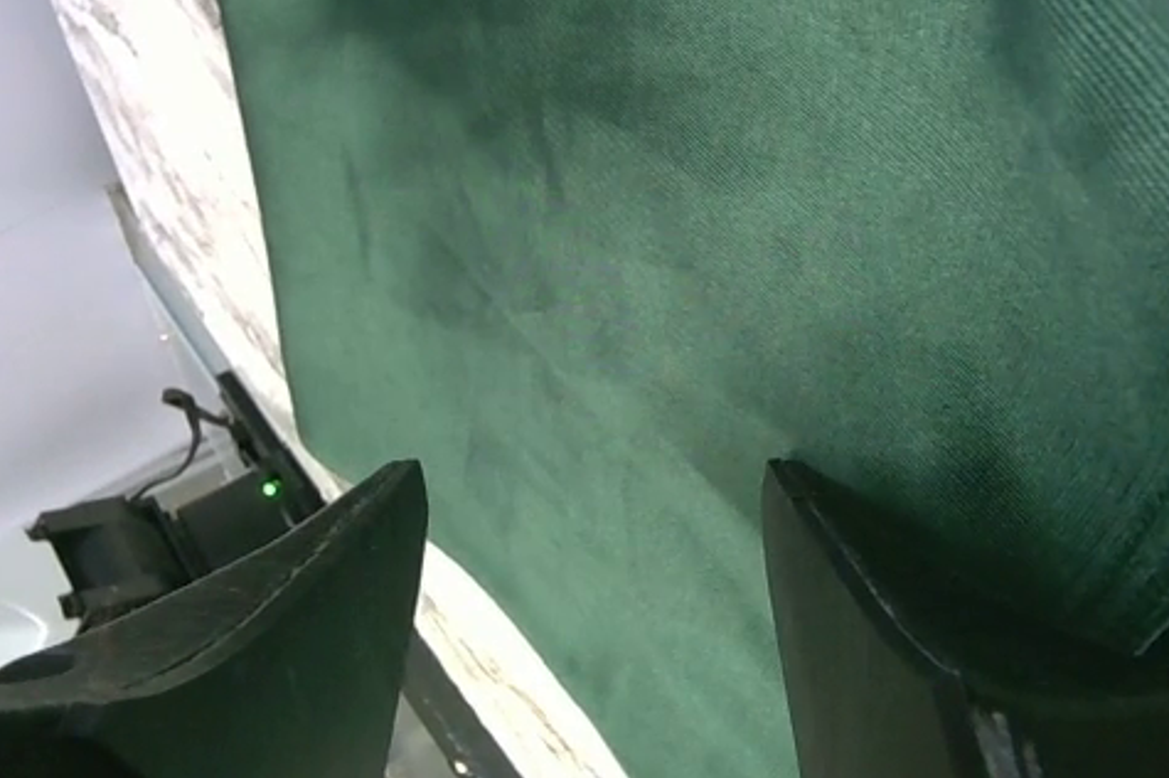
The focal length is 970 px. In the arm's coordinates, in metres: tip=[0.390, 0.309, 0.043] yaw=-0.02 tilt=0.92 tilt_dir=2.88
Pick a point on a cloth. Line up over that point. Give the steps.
Cloth: pixel (710, 116)
Going straight down, the gripper lands at: (691, 426)
Gap right in the image: about 0.003 m
Gap up in the image: about 0.056 m
Image right, in the arm's axes = (cos(yaw), sin(yaw)) = (cos(-0.02), sin(-0.02)) = (1.000, -0.020)
Image up, in the arm's axes = (-sin(yaw), cos(yaw)) = (0.020, 1.000)
Move = gap right * image right + gap up * image up = 0.003 * (1.000, -0.020) + 0.056 * (0.020, 1.000) = (0.004, 0.056) m
Target = tip + move = (0.390, 0.309) + (0.004, 0.056) = (0.394, 0.365) m
Distance to move = sqrt(0.004^2 + 0.056^2) = 0.056 m
Lined up before the move (within 0.02 m)? 0.056 >= 0.02, so no
